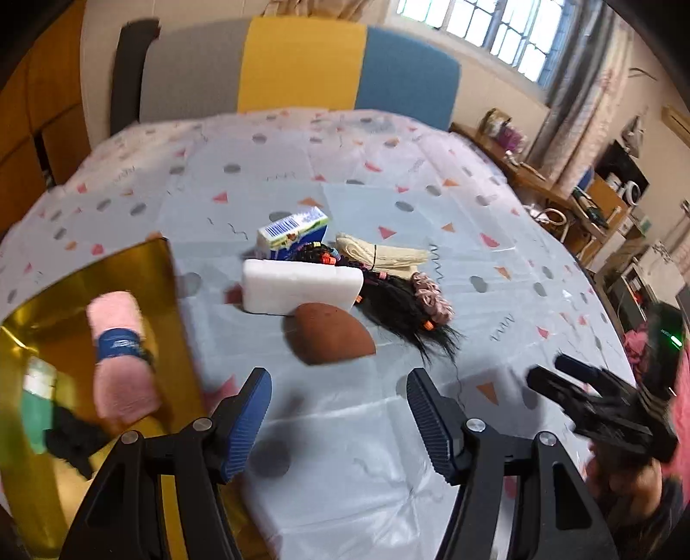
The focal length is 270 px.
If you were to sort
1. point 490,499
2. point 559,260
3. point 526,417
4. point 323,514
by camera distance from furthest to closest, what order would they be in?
point 559,260 > point 526,417 > point 323,514 > point 490,499

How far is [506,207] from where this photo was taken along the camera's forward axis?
1.558 feet

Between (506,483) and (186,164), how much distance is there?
636 millimetres

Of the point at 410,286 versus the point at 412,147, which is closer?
the point at 410,286

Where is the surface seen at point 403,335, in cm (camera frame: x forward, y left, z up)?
(25.8, -6.4, -3.4)

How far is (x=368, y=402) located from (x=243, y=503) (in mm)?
131

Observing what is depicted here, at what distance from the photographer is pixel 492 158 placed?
786 millimetres

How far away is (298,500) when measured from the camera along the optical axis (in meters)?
0.151

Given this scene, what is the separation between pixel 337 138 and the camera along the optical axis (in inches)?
21.12

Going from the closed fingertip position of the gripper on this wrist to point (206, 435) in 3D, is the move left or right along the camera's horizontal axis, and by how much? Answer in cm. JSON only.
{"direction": "left", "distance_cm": 4.1}

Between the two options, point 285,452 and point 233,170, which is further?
point 233,170

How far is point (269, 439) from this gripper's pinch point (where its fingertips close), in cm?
9.8

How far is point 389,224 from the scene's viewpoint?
36.1 cm

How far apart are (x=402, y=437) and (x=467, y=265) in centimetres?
26.1

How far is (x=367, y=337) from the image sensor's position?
0.205 m

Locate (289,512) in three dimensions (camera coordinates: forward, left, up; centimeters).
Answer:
(14.4, 3.6, -15.2)

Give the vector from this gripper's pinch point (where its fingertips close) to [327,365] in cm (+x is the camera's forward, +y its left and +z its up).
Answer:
(9.2, 0.9, -2.1)

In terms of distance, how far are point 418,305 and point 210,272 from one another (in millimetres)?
210

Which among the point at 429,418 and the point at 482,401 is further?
the point at 482,401

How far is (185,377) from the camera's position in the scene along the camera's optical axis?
18.7 cm

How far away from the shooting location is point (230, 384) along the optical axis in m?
0.193

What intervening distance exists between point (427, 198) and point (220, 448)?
469 millimetres

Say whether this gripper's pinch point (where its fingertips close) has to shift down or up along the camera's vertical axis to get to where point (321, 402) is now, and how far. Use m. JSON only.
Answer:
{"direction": "down", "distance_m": 0.047}

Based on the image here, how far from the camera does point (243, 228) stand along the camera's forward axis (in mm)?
299

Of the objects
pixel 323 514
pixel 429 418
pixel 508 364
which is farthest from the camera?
pixel 508 364

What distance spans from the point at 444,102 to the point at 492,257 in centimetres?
74.5

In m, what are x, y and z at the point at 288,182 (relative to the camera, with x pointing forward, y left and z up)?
(0.388, 0.081, 0.190)
